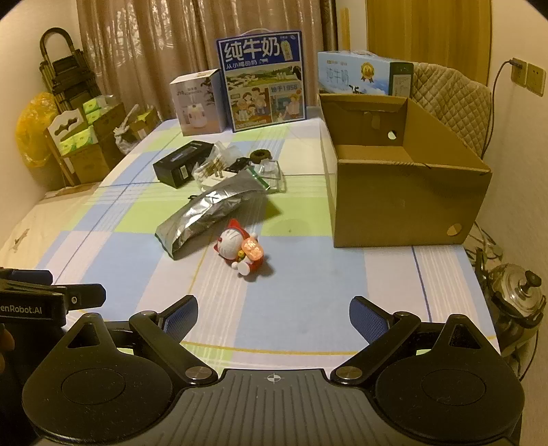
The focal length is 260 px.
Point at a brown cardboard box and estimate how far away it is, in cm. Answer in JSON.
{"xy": [417, 188], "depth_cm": 26.2}
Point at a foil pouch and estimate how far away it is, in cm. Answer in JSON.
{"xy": [219, 200], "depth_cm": 35.5}
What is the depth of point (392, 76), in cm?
49.9
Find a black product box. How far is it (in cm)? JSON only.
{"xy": [174, 169], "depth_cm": 48.7}
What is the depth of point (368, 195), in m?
0.28
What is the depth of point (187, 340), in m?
0.27
